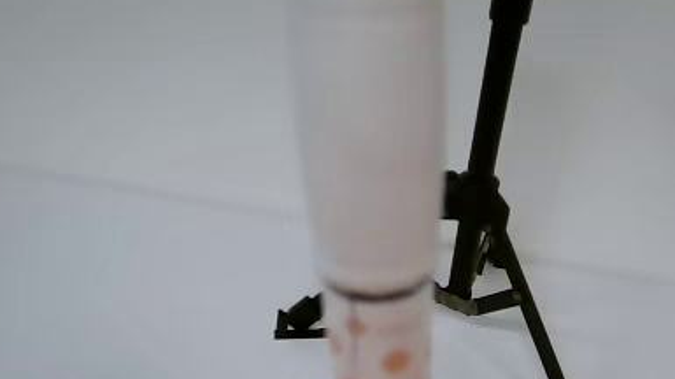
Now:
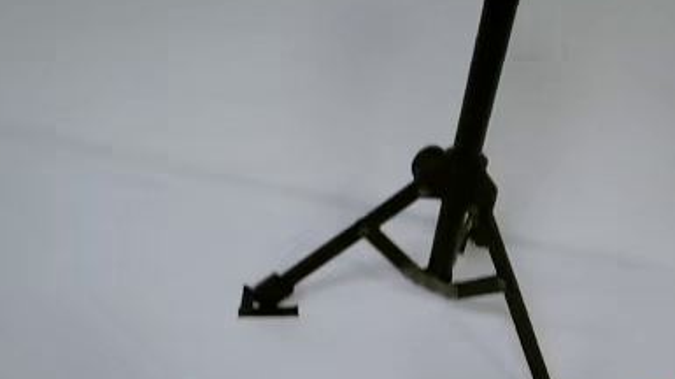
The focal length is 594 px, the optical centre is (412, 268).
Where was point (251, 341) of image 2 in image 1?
[286, 362]
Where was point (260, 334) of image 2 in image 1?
[294, 355]
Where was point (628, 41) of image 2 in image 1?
[627, 65]
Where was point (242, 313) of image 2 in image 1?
[278, 336]
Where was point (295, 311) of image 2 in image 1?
[324, 333]
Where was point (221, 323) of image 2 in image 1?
[254, 347]
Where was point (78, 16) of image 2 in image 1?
[114, 69]
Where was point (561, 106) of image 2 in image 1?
[567, 129]
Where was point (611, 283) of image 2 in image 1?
[625, 295]
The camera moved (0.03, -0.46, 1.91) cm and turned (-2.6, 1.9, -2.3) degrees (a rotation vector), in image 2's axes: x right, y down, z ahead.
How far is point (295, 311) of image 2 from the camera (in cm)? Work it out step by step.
In image 1: (324, 333)
Lens distortion: small
Corrected for the turn = (324, 333) rotated by (2.6, -1.9, 2.3) degrees = (302, 302)
Parallax in y = 302 - 311 = -9 px, too small to triangulate
Depth ≈ 33.3 cm
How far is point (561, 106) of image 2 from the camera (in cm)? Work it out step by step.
In image 1: (567, 129)
Lens distortion: small
Corrected for the turn = (567, 129) rotated by (2.6, -1.9, 2.3) degrees = (554, 108)
Parallax in x = 554 - 561 = -7 px, too small to triangulate
Depth ≈ 37.8 cm
